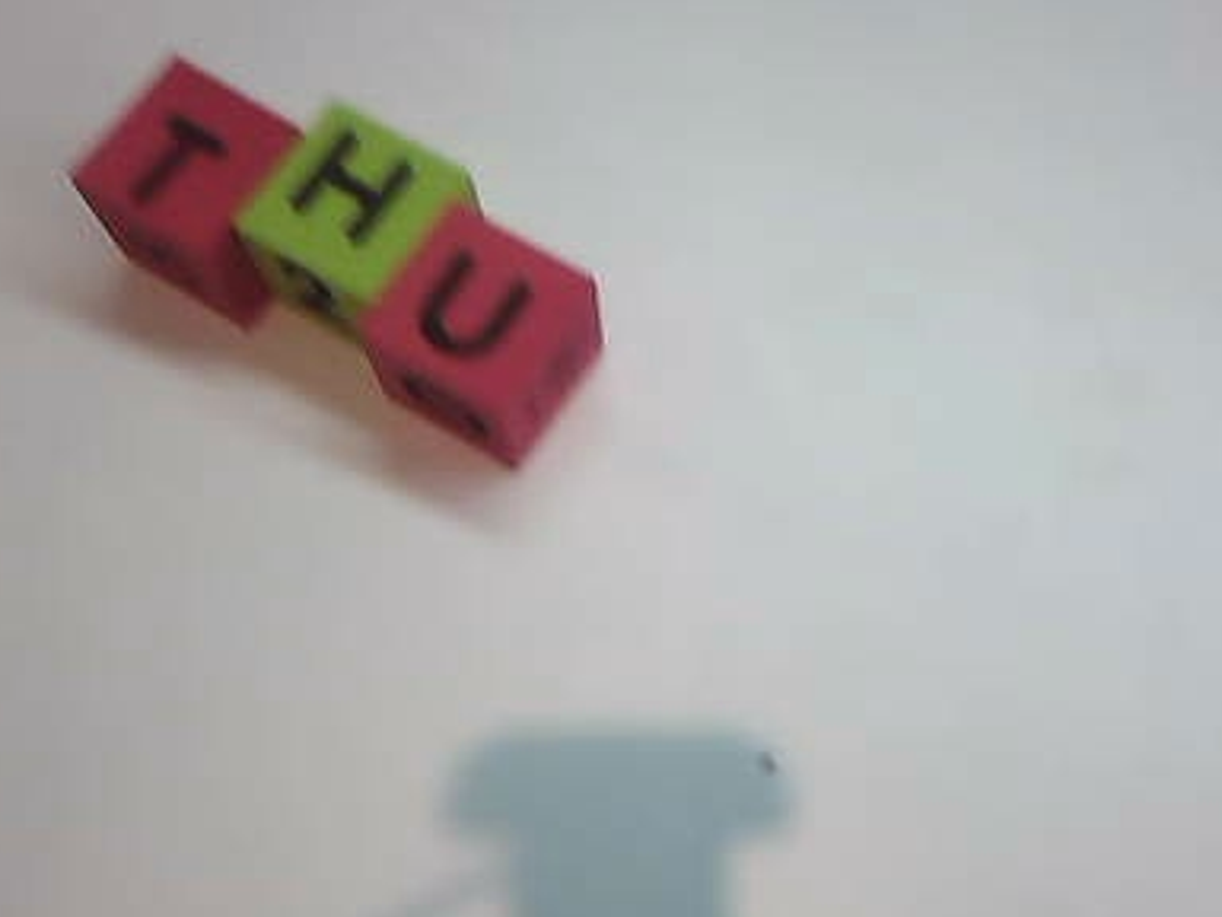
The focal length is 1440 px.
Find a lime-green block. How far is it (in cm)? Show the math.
Position in the image: (348, 208)
Edges: (272, 285), (414, 143)
Size in the image = sqrt((414 - 272)^2 + (285 - 143)^2) = 201 px
True size: about 6.2 cm
Depth = focal length * true size / size in the image = 1440 * 6.2 / 201 = 44.4 cm
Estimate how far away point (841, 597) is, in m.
0.443
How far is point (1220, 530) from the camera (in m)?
0.449
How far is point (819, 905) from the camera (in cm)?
41.7
